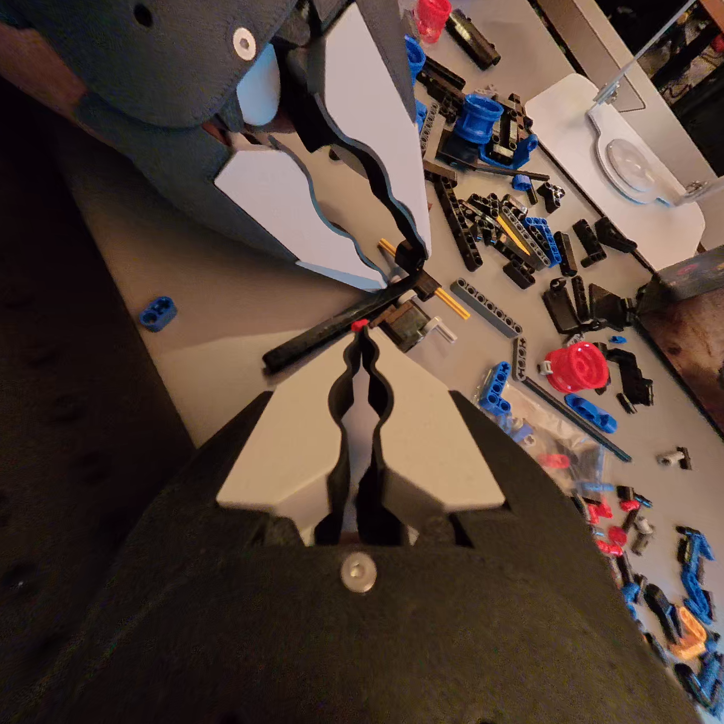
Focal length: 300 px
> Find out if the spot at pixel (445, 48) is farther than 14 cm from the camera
yes
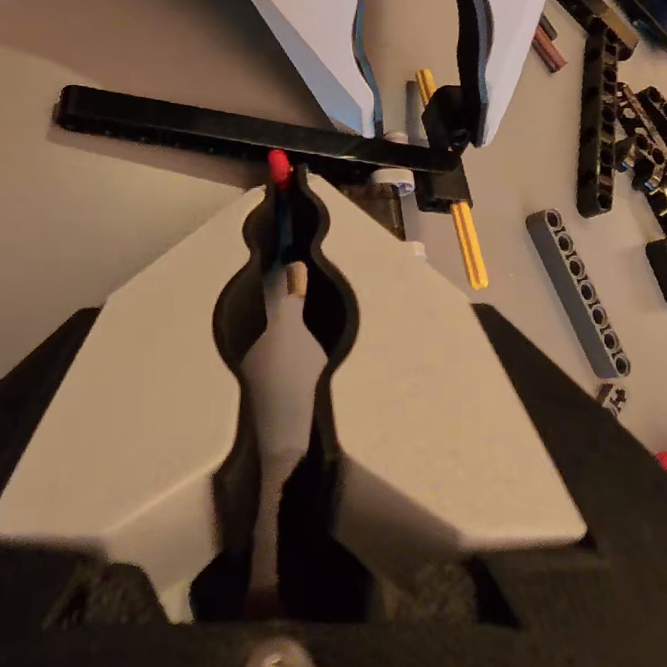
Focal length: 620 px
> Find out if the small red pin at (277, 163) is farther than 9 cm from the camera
yes
